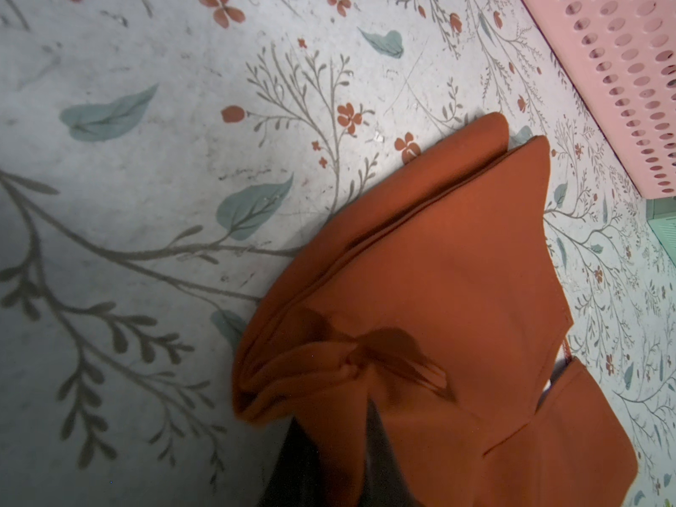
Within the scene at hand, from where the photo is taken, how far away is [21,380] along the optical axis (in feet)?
0.216

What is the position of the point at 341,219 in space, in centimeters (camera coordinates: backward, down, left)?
(-11.5, -1.3, -0.1)

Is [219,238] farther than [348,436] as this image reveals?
Yes

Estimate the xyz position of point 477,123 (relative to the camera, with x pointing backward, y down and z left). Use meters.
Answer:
(-0.168, -0.071, -0.081)

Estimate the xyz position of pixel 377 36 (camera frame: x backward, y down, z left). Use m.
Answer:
(-0.137, -0.098, -0.019)

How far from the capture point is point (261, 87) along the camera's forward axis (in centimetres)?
10.4

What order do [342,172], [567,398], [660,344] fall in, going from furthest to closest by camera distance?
[660,344], [567,398], [342,172]

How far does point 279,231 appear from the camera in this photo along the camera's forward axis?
0.103 m

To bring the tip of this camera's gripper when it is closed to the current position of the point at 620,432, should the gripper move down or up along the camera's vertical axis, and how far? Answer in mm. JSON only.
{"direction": "down", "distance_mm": 95}

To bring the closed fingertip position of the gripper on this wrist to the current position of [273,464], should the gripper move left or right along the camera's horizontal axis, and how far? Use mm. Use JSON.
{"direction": "left", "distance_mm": 20}

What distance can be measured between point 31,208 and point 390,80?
5.57 inches

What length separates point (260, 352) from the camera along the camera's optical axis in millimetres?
94

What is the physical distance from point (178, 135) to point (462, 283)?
13.7 cm

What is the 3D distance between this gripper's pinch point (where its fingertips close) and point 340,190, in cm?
7.9

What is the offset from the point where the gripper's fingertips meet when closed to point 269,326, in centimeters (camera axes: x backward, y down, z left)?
(-0.1, -2.7, 2.1)

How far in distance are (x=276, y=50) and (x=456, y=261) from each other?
0.119 meters

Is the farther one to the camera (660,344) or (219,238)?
(660,344)

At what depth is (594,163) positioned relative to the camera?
0.922 feet

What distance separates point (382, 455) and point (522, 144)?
7.90 inches

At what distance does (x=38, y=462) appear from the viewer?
0.067m

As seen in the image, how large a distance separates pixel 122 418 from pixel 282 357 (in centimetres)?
4.5

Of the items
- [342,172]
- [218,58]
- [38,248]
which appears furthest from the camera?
[342,172]

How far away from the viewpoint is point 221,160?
0.094 metres

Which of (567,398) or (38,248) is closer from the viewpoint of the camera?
(38,248)

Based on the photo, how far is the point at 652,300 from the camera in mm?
348

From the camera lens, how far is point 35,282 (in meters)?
0.068

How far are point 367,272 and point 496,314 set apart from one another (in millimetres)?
88
